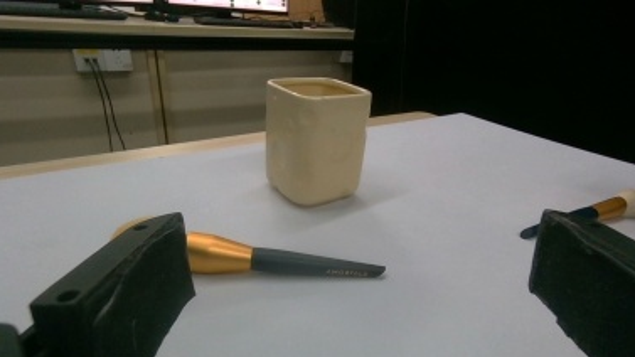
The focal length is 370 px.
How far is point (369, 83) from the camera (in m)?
1.538
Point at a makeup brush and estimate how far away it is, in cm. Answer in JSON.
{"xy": [627, 206], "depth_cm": 38.4}
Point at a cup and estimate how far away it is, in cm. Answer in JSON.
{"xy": [317, 105], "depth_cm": 30.7}
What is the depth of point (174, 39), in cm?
104.4
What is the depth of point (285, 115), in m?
0.325
